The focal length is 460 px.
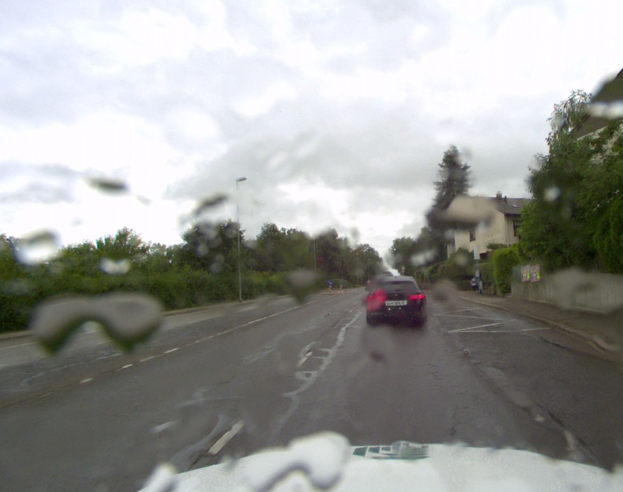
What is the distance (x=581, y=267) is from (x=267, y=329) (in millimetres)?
10553

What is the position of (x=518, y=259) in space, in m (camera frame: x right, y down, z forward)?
(12.01, 0.76, 24.98)

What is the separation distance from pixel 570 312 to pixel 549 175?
14.4 feet

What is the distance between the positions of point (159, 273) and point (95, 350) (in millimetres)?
26874

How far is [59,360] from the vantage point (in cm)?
1057

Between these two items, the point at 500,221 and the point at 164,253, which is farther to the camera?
the point at 164,253

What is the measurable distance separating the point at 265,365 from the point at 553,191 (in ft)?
36.0

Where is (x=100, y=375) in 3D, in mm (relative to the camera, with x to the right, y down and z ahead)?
(-3346, 2110, 8079)

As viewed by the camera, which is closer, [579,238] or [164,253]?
[579,238]

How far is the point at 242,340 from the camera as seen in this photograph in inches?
464

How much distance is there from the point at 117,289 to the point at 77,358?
1838 centimetres

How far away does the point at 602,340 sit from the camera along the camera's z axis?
8.24 metres

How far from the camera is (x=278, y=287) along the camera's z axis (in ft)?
189

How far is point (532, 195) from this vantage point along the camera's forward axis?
14.6 meters

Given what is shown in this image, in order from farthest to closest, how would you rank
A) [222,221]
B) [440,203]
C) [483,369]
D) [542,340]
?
[440,203]
[222,221]
[542,340]
[483,369]

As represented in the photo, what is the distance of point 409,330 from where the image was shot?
12.8 m

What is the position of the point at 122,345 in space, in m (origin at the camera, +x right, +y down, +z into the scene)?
(-4.55, 2.48, 12.31)

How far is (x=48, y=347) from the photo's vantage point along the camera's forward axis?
1401cm

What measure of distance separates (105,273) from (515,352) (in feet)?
102

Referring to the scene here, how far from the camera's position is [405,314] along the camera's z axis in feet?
42.1

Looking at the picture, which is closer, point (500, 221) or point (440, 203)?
point (500, 221)

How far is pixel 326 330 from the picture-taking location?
1295cm

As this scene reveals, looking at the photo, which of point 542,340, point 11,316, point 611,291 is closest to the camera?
point 542,340
